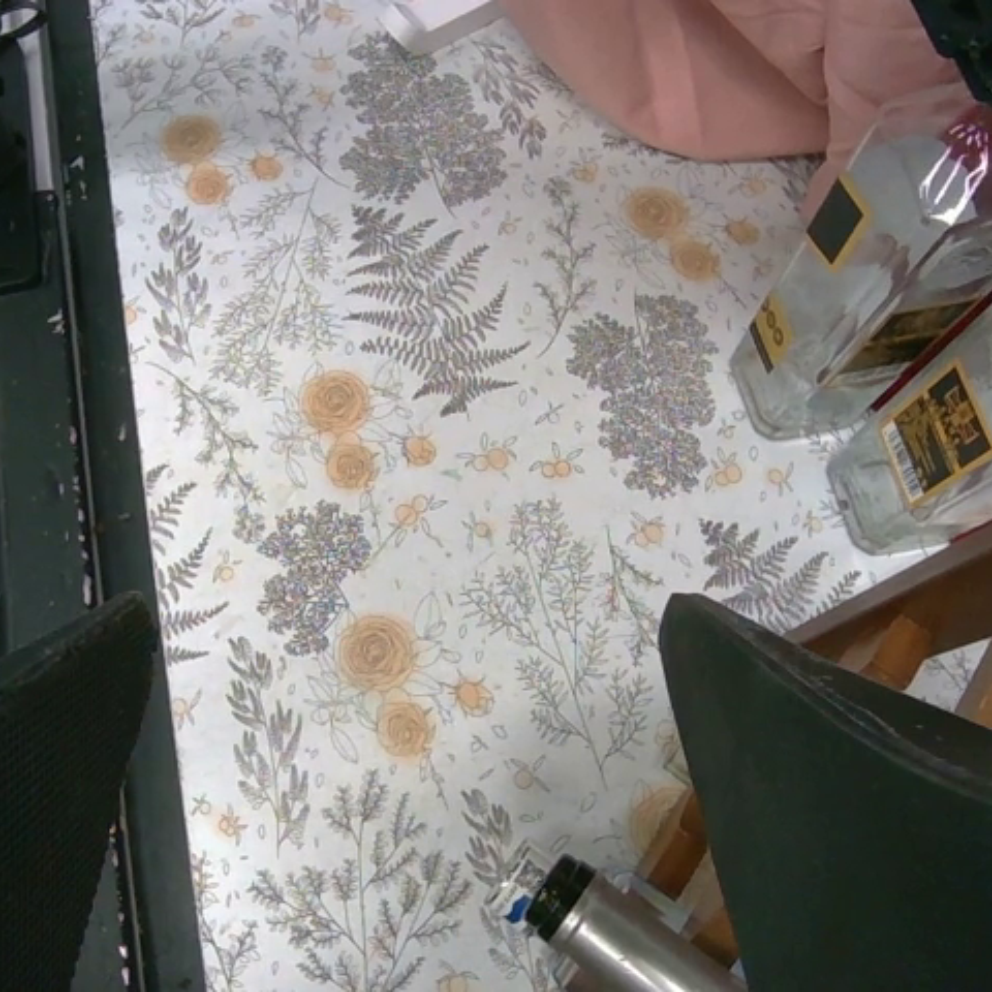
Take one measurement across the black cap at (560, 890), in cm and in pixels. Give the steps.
Actual size ~ 2.5 cm
Edge pixels: (535, 926), (581, 862)
Apparent size = sqrt((581 - 535)**2 + (926 - 862)**2) = 79 px
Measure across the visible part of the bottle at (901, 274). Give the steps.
Actual size ~ 7.8 cm
Edge pixels: (827, 197), (950, 325)
Apparent size = sqrt((950 - 827)**2 + (325 - 197)**2) = 178 px
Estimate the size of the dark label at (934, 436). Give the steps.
Actual size ~ 4.2 cm
Edge pixels: (916, 395), (954, 480)
Apparent size = sqrt((954 - 916)**2 + (480 - 395)**2) = 93 px
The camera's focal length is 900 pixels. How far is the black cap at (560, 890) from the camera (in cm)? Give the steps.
Distance = focal length * actual size / apparent size = 900 * 2.5 / 79 = 28.5 cm
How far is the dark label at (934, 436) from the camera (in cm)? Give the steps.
Distance = focal length * actual size / apparent size = 900 * 4.2 / 93 = 40.6 cm
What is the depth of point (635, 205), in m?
0.565
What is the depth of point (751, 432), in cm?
51.2
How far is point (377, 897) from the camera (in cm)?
42.7
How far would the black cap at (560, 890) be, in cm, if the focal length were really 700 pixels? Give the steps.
Distance = focal length * actual size / apparent size = 700 * 2.5 / 79 = 22.2 cm
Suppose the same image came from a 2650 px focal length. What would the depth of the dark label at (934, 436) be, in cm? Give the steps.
Distance = focal length * actual size / apparent size = 2650 * 4.2 / 93 = 119.7 cm
